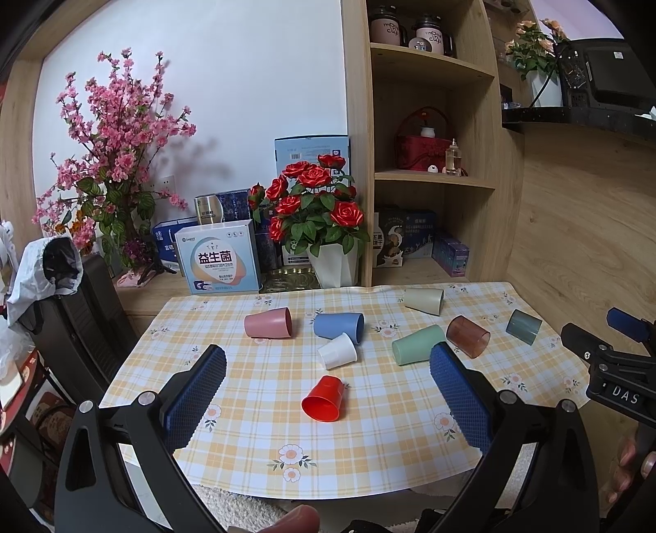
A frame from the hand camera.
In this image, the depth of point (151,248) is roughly 36.8 inches.
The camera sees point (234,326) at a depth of 24.6 inches.
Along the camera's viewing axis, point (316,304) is 28.1 inches out.
